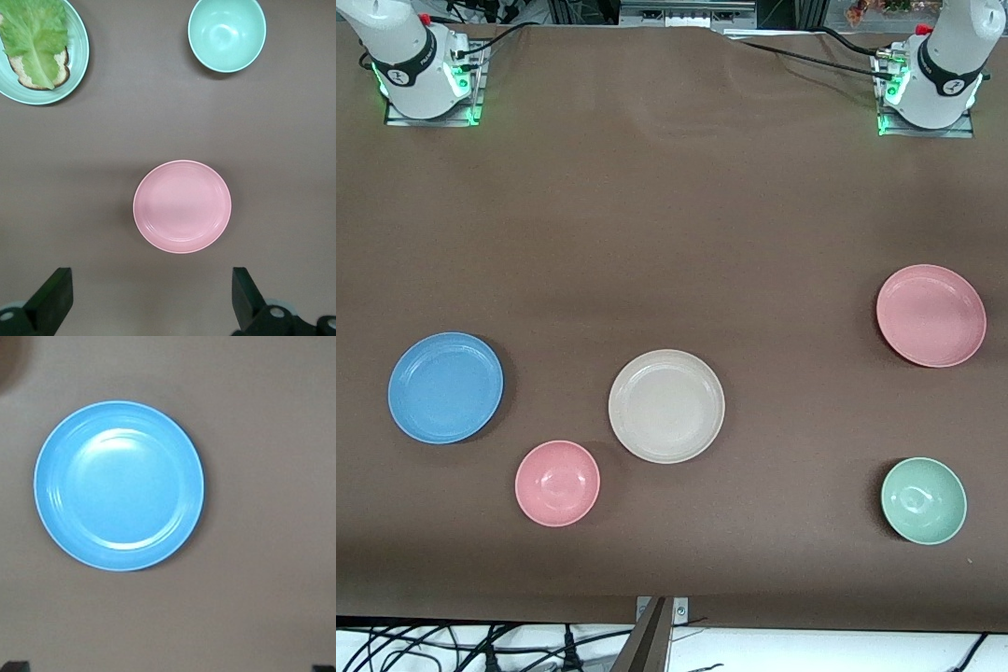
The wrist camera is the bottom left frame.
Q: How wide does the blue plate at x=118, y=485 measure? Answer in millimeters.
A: 201
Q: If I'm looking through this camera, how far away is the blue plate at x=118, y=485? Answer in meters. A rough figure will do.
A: 0.57
